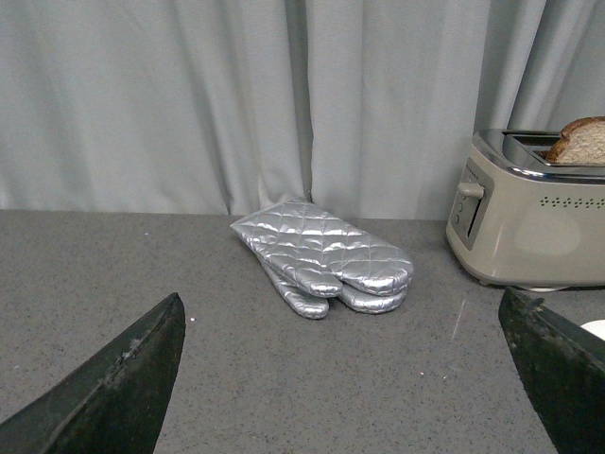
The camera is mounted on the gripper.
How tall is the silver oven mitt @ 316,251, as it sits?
It's 4.8 cm tall.
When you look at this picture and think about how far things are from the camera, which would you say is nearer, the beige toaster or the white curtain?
The beige toaster is closer to the camera.
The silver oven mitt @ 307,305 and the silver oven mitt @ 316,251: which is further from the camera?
The silver oven mitt @ 316,251 lies farther out.
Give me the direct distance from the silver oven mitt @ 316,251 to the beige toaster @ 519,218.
Just about 26.7 cm.
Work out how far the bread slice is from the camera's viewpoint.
It's roughly 45.5 cm from the lens.
